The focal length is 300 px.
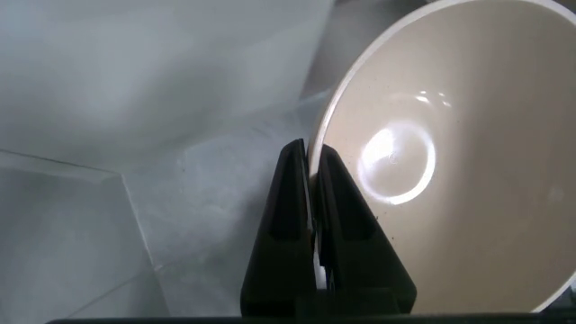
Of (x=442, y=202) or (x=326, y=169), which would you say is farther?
(x=442, y=202)

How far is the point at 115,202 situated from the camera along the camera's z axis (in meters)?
0.60

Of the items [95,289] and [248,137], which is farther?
[248,137]

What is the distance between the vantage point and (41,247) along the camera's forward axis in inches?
14.50

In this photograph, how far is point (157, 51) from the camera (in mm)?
238

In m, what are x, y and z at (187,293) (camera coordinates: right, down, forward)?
(-0.244, 0.310, 0.695)

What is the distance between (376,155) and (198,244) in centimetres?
62.0

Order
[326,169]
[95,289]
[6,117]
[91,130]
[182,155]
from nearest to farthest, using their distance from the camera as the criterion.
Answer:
1. [326,169]
2. [6,117]
3. [91,130]
4. [95,289]
5. [182,155]

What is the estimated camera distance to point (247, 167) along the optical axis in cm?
71.1

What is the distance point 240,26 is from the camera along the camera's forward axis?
24.9cm

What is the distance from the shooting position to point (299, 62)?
1.247ft

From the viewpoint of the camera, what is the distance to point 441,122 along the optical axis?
0.17 meters

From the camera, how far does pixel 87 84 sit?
245 millimetres

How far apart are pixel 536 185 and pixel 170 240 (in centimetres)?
69.2

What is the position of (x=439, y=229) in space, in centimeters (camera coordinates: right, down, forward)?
(9.2, 4.0, 17.7)

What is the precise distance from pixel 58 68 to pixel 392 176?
25.0cm

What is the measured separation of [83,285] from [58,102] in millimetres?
304

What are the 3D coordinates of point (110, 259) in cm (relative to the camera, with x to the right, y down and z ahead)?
(-32.1, 17.0, 51.6)

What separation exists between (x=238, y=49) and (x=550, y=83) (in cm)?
24.0

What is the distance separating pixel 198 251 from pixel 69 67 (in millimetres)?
560

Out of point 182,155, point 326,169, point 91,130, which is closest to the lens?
point 326,169

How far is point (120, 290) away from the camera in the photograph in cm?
51.4

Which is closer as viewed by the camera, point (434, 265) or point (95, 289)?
point (434, 265)
